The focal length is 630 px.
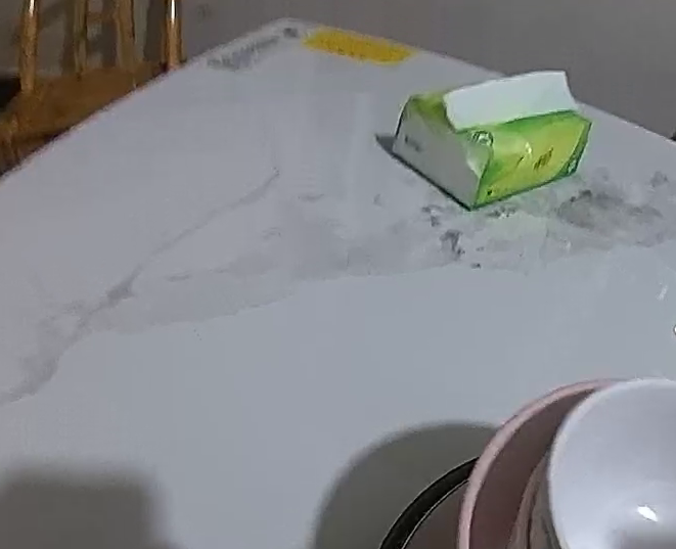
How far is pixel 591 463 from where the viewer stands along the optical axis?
171 millimetres

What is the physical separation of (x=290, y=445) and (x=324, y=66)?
481 mm

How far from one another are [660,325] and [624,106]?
2.995 feet

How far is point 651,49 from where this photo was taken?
1059mm

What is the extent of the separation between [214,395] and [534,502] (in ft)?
0.686

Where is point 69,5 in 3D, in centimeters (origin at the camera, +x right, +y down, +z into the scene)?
(-75.9, -77.2, 152.6)

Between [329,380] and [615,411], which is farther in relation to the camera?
[329,380]

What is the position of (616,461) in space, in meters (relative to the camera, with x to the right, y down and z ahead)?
(0.088, 0.057, 0.178)

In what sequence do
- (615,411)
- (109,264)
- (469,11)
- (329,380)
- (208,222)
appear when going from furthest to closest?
1. (469,11)
2. (208,222)
3. (109,264)
4. (329,380)
5. (615,411)

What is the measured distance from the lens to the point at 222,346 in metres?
0.352

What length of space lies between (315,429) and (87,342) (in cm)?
14.9

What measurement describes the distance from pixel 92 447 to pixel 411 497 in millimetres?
164

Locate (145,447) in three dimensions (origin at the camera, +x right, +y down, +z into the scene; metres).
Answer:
(-0.099, 0.081, 0.298)

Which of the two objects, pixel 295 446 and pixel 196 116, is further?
pixel 196 116

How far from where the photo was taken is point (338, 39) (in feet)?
2.440

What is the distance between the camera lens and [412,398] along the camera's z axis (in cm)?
32.9

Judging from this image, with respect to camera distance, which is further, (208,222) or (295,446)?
(208,222)

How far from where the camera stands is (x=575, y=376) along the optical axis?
0.347 meters

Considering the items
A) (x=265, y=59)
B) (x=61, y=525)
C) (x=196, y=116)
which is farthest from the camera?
(x=265, y=59)

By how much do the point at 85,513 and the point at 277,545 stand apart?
0.315ft

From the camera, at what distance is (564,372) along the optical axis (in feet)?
1.146

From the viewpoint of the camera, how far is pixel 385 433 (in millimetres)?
309

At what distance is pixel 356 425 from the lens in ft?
1.029
